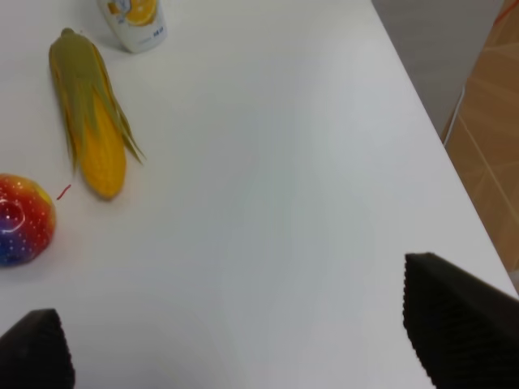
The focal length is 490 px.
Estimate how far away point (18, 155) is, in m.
0.437
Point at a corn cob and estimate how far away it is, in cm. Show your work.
Pixel: (98, 131)
Edge pixels: (64, 123), (117, 101)
Apparent span = sqrt((117 - 64)**2 + (123 - 101)**2) = 57 px
Physical span ~ 4.8 cm
Distance from the camera = focal length * physical span / apparent span = 490 * 4.8 / 57 = 41.3 cm
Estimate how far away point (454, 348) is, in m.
0.097
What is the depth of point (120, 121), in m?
0.428
